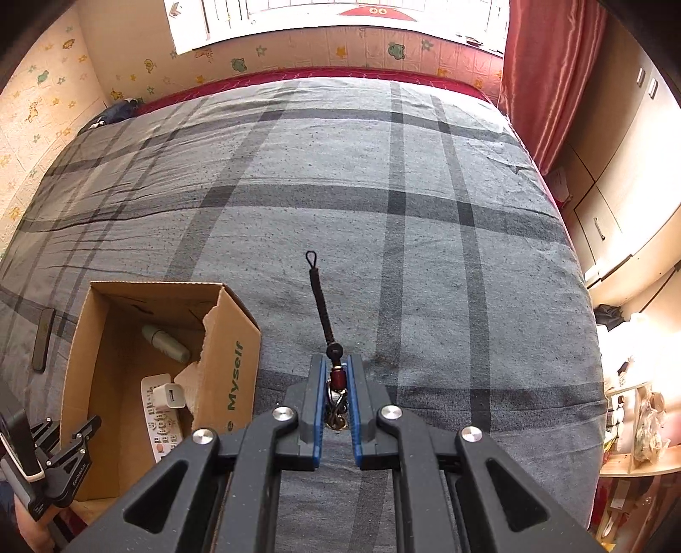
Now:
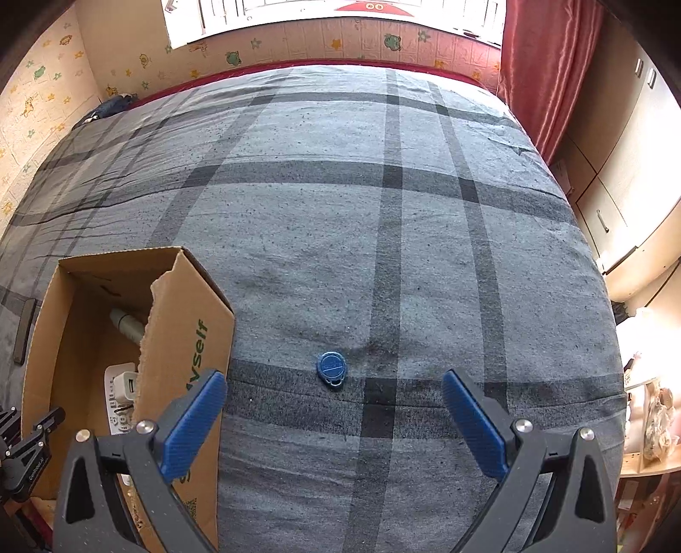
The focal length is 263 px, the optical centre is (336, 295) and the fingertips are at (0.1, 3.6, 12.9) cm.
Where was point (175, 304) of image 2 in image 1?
[221, 333]
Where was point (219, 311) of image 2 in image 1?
[251, 332]
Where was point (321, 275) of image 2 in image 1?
[335, 298]
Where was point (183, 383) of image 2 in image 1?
[227, 393]
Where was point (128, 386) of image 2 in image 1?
[169, 396]
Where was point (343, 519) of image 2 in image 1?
[354, 500]
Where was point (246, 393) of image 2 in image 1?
[273, 398]
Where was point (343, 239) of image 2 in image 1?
[353, 264]
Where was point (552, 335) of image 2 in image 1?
[533, 349]
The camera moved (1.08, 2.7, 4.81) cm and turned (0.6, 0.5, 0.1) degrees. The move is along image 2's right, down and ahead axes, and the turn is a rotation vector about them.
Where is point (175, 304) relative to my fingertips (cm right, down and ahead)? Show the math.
Same point in image 1: (221, 333)
Lens distortion: too large to triangulate
Depth ~ 15.0 cm
Right of the camera ~ -10.6 cm
Down from the camera ~ 0.6 cm
Offset = (right, down, depth) - fingertips = (-10.6, 0.6, 15.0) - (0.1, 3.6, 12.9) = (-10.7, -3.0, 2.1) cm
Between the fingers? no
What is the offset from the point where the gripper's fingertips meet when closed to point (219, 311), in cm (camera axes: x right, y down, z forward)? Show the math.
Same point in image 1: (251, 332)
Lens distortion: too large to triangulate
Depth ~ 21.4 cm
Right of the camera ~ -10.2 cm
Down from the camera ~ 1.4 cm
Offset = (right, down, depth) - fingertips = (-10.2, 1.4, 21.4) - (0.1, 3.6, 12.9) = (-10.3, -2.2, 8.5) cm
Between the fingers? no
